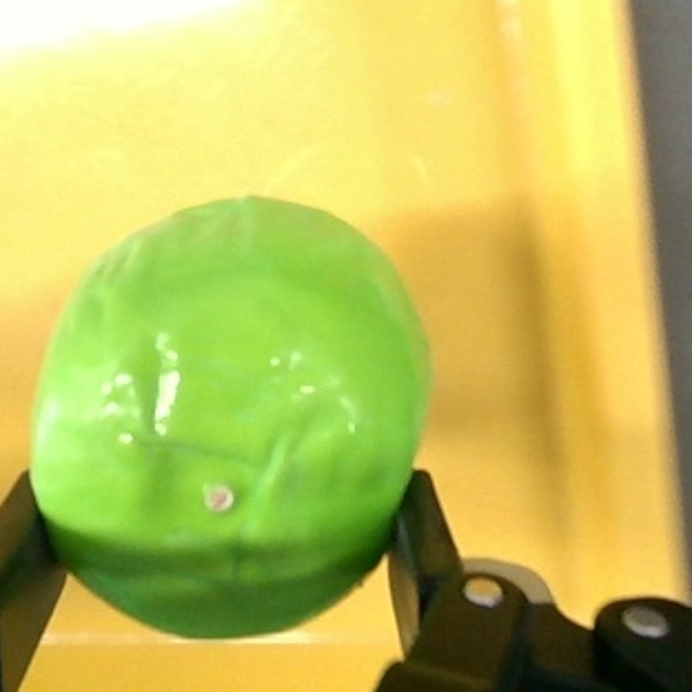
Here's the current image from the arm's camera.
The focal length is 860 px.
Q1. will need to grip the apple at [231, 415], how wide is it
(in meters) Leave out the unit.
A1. 0.060

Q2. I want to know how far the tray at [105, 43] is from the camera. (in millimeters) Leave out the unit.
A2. 253

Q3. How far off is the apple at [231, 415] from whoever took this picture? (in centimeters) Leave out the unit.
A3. 12.2

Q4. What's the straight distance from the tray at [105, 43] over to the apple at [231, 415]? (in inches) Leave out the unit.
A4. 6.3

